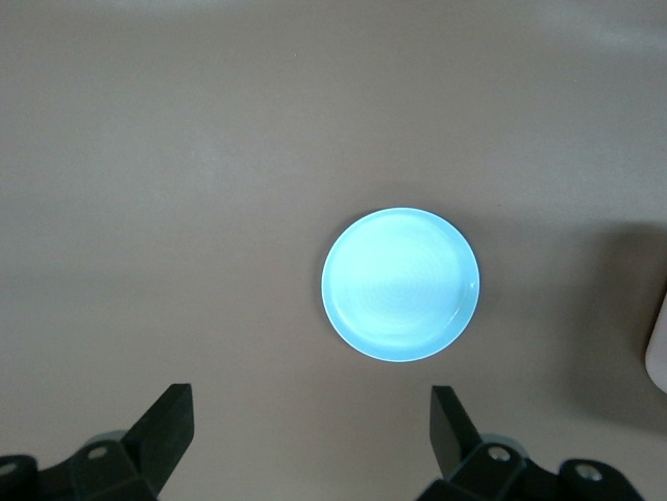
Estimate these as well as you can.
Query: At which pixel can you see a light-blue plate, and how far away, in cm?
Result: x=401, y=283, 49 cm
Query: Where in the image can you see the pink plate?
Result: This photo doesn't show any pink plate.
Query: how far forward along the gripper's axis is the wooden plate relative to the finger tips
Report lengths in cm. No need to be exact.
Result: There isn't a wooden plate in this view.
